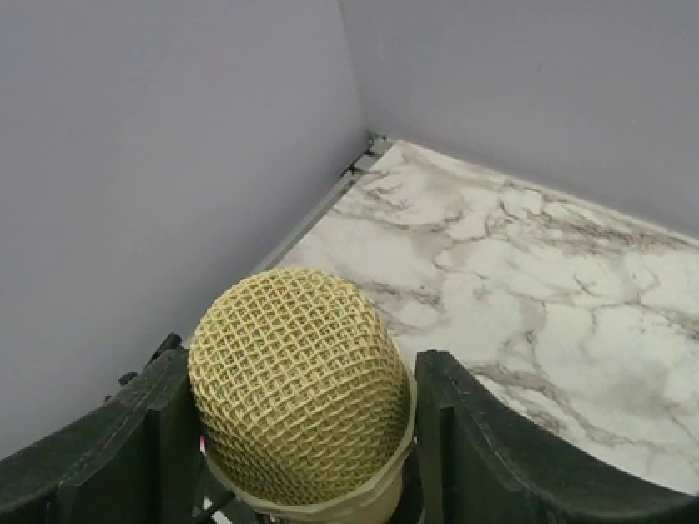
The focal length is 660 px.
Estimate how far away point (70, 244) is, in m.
0.522
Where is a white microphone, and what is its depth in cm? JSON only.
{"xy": [302, 381], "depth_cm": 12.1}
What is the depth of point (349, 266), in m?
0.639
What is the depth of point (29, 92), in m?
0.450
